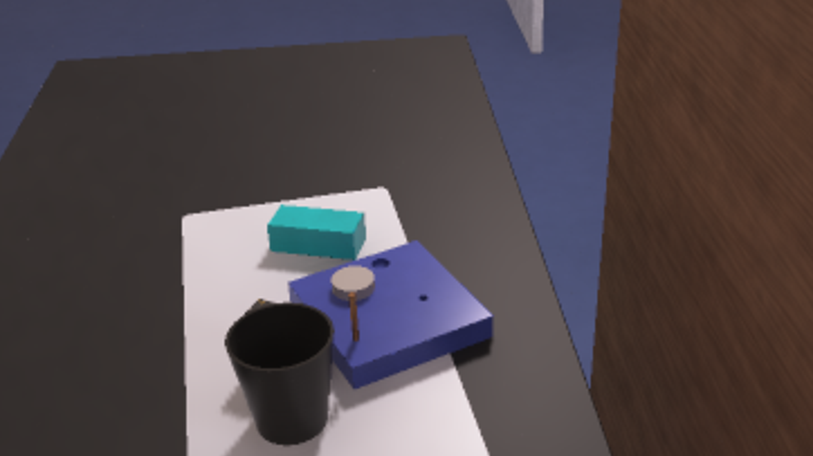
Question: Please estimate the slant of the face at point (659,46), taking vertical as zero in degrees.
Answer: 0°

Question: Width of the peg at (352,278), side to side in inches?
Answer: 1.6 in

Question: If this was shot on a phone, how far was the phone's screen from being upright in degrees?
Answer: 32°

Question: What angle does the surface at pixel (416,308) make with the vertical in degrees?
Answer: 89°

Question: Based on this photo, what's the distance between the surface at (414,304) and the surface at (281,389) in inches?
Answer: 7.5 in

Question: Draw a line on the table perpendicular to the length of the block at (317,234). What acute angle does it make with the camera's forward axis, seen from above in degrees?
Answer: 14°

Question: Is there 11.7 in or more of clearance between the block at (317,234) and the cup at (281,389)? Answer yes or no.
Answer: no

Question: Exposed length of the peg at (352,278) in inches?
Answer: 0.4 in

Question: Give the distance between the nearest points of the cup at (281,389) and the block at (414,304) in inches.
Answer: 1.0 in

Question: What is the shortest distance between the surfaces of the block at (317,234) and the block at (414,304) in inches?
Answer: 1.2 in

